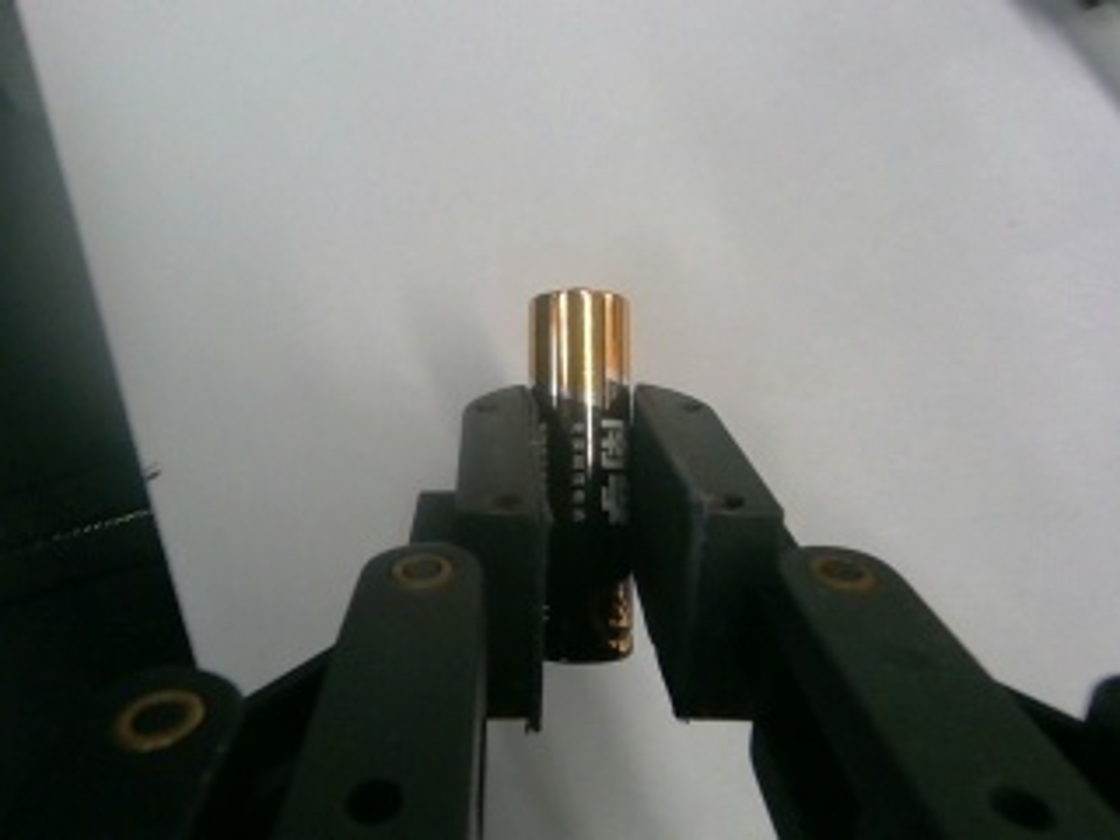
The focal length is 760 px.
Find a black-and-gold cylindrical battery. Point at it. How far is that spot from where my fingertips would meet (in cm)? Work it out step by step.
Where the fingertips would meet: pixel (569, 463), depth ≈ 11.2 cm
Black-and-gold cylindrical battery: pixel (579, 316), depth ≈ 10.8 cm
Forward = object depth - fingertip depth = 10.8 - 11.2 = -0.4 cm
Right of the fingertips ≈ 0.1 cm
Down from the fingertips ≈ -2.1 cm
Total distance = √(forward² + right² + down²) = √((-0.4)² + 0.1² + (-2.1)²) = 2.1 cm
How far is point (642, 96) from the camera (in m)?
0.17
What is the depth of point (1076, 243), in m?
0.16
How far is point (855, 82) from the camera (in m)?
0.17
